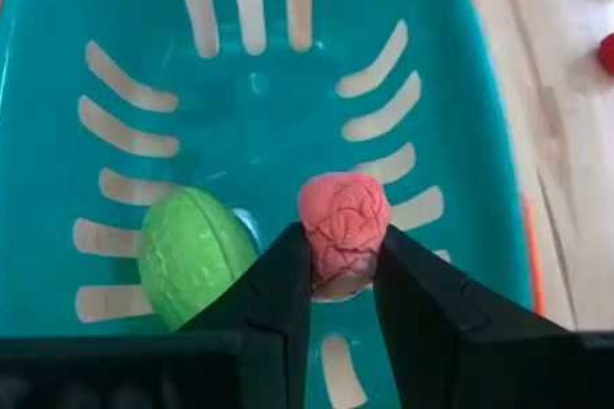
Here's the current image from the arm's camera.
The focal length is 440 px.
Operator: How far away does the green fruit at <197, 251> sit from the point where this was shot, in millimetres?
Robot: 173 mm
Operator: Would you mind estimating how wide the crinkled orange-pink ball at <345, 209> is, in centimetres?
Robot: 1.7 cm
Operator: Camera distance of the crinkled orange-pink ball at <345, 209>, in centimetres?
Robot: 9.7 cm
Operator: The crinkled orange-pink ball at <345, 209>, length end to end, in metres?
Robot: 0.029 m
